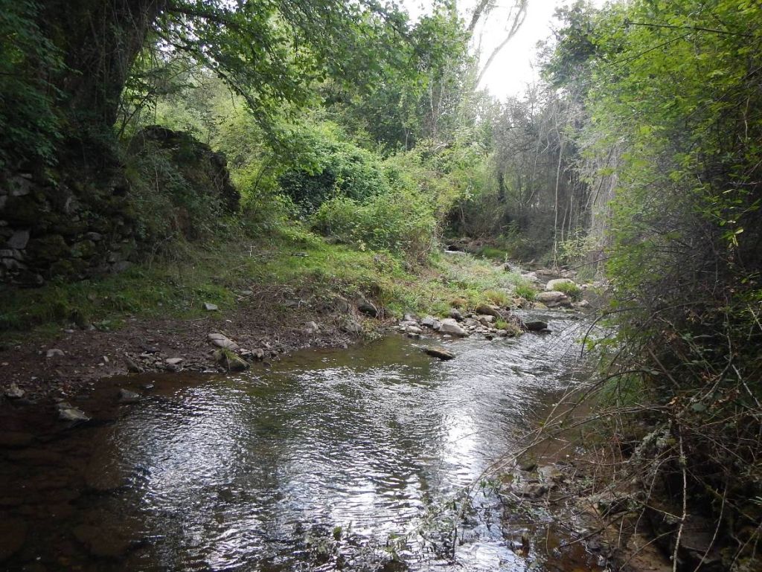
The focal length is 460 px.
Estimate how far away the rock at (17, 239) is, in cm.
640.8
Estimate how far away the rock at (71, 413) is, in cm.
475.4
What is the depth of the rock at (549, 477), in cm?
452.0
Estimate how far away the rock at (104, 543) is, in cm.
313.3
